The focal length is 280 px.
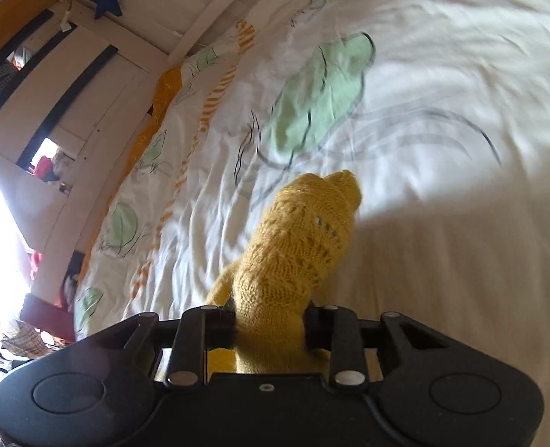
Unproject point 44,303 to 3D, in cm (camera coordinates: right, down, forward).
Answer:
(-81.0, 27.6, 72.0)

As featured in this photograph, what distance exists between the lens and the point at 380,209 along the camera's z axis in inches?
7.99

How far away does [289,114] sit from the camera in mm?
407

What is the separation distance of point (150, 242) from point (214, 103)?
0.433 meters

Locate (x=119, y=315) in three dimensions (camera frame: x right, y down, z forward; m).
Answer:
(-0.359, 0.212, 0.560)

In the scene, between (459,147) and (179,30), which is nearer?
(459,147)

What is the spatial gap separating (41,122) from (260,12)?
0.956 meters

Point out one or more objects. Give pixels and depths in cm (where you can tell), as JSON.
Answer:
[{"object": "blue star", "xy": [108, 1]}, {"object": "bed cover", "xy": [454, 133], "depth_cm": 17.2}]

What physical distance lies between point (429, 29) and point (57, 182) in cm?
119.0

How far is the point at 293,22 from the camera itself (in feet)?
2.139

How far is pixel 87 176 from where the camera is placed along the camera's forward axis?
2.980ft

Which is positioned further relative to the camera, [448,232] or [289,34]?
[289,34]

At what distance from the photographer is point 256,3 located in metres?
0.886

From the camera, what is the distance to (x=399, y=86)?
0.237 m

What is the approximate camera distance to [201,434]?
4.0 cm

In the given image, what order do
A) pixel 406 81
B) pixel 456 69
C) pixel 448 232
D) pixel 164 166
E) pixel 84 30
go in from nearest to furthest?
pixel 448 232 → pixel 456 69 → pixel 406 81 → pixel 164 166 → pixel 84 30

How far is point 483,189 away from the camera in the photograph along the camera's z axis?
141 millimetres

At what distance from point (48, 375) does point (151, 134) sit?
112.7 cm
